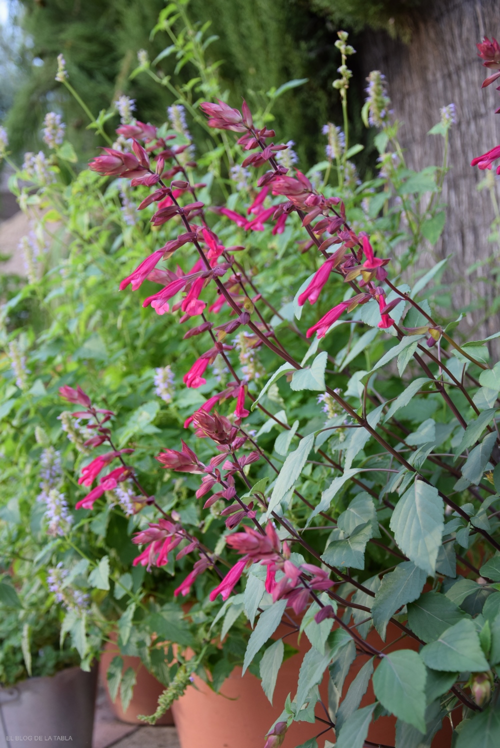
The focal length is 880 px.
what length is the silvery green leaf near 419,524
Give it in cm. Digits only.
8
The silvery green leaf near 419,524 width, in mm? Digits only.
45
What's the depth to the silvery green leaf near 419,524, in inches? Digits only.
29
